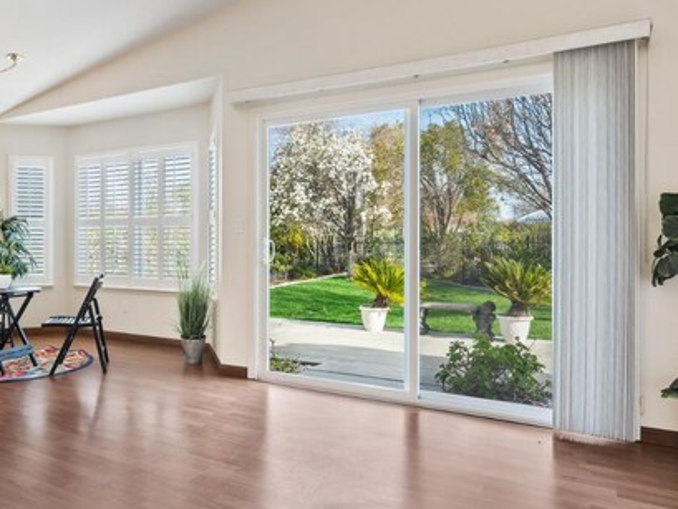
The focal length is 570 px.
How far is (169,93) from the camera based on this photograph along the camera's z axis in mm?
5156

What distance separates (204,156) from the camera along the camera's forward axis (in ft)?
19.0

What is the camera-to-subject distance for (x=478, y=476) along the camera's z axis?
2958mm

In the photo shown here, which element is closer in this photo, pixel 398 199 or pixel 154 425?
pixel 154 425

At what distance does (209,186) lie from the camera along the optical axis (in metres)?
5.72

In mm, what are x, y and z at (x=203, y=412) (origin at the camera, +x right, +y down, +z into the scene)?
(-912, 1043, 3814)

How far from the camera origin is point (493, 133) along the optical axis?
385 centimetres

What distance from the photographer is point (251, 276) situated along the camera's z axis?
4.68 m

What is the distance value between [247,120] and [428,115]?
149cm

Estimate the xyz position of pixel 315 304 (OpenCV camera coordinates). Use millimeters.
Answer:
(-194, 386, 4547)

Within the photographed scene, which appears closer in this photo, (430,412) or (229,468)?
(229,468)

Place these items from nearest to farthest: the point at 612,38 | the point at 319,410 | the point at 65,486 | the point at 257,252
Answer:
the point at 65,486 → the point at 612,38 → the point at 319,410 → the point at 257,252

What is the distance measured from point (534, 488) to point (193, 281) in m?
3.50

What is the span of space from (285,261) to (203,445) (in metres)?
1.76

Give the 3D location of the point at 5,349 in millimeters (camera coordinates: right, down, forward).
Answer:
(-3349, 951, 5531)

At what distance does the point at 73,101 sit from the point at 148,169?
41.2 inches

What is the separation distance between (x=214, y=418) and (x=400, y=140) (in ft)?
7.50

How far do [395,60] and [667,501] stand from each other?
9.53 ft

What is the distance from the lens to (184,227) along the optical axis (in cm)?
592

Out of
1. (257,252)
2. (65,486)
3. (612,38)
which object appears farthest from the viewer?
(257,252)

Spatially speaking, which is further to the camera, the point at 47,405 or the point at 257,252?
the point at 257,252

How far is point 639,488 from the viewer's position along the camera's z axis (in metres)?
2.90

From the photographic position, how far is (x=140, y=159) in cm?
616
